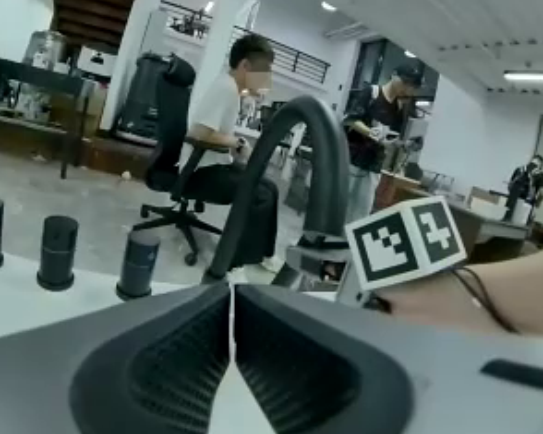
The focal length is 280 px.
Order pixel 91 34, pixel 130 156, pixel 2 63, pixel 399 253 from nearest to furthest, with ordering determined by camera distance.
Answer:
pixel 399 253 → pixel 2 63 → pixel 130 156 → pixel 91 34

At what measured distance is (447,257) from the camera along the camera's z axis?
0.889ft

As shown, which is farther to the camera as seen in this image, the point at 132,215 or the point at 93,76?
the point at 93,76

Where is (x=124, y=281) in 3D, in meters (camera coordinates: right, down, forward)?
(-0.189, 0.093, 0.343)

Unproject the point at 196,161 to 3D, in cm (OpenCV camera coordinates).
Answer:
(-39.3, -28.5, 141.5)

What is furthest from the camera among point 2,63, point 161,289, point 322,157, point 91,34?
point 91,34

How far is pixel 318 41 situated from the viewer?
5.199m

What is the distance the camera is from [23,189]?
1554mm

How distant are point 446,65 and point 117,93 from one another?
4.957 metres

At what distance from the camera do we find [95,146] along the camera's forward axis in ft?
7.833

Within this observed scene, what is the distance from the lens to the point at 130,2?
2877 millimetres

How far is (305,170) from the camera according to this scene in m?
3.485

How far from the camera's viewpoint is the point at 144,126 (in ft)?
9.058

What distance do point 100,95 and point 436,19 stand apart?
434.2 centimetres

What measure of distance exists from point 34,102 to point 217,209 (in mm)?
2114

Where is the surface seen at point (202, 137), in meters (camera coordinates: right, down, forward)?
(-0.350, -0.398, 1.344)

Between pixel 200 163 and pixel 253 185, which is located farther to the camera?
pixel 200 163

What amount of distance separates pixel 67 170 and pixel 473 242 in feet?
9.807

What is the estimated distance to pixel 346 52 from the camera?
17.297 ft

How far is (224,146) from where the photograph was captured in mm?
1388

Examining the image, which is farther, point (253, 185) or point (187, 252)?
point (187, 252)

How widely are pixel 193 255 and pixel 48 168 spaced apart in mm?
1716

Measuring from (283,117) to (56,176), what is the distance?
2527 mm
